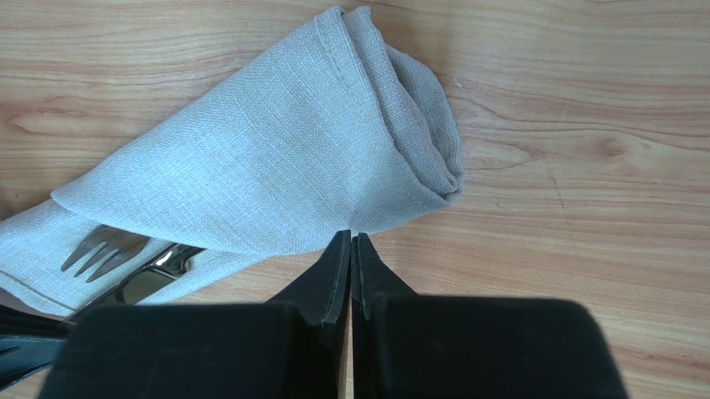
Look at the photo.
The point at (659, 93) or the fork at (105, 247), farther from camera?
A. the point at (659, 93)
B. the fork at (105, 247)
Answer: B. the fork at (105, 247)
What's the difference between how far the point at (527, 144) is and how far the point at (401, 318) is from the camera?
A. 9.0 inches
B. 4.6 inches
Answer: B. 4.6 inches
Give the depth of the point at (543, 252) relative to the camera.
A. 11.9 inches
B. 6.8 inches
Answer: B. 6.8 inches
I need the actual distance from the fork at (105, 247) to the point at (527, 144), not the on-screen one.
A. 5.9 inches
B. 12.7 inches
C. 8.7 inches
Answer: C. 8.7 inches
